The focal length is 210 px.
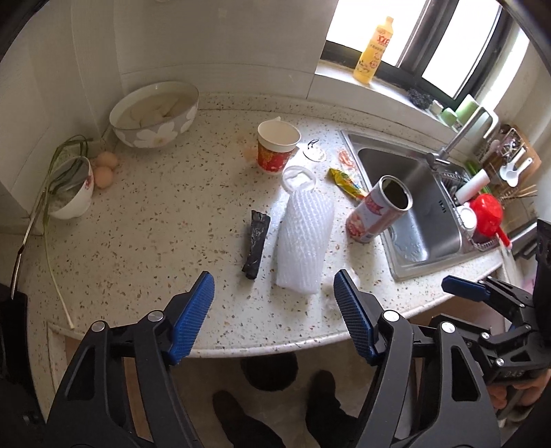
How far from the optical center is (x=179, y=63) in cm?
35.0

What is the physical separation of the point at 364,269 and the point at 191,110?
0.43m

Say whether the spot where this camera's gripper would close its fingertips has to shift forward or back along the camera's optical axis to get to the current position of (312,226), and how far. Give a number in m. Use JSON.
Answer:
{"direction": "forward", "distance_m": 0.146}

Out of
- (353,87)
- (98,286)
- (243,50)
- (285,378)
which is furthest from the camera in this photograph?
(285,378)

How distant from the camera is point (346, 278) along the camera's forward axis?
4.16 inches

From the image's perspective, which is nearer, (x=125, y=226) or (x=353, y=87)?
(x=125, y=226)

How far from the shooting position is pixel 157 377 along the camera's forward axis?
0.05m

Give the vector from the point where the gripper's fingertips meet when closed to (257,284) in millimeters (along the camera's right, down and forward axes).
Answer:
(-19, 52, 166)

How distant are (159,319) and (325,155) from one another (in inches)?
18.06

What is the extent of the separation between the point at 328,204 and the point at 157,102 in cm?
43.7

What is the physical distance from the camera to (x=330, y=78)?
0.43m

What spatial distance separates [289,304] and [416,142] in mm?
739

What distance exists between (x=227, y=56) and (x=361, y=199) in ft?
1.41

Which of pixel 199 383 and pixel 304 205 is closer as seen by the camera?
pixel 304 205

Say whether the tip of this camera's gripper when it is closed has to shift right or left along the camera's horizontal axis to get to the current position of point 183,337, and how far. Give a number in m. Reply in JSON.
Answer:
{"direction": "left", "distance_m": 0.037}

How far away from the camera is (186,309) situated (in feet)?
0.28

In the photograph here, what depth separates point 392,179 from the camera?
29.1cm

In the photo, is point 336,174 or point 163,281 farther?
point 336,174

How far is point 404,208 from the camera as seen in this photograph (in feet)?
0.92

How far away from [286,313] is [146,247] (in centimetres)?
23.4

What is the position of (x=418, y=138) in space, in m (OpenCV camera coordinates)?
(0.545, -0.318, 0.596)

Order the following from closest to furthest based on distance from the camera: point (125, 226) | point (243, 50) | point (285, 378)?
point (125, 226)
point (243, 50)
point (285, 378)

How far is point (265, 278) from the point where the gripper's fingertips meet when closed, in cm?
17.8

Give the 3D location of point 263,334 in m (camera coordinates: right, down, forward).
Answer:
(-0.010, 0.150, 0.263)

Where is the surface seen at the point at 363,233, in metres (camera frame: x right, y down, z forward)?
(0.155, 0.015, 0.333)

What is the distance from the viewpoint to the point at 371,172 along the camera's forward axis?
2.059ft

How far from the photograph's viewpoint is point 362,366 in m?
0.88
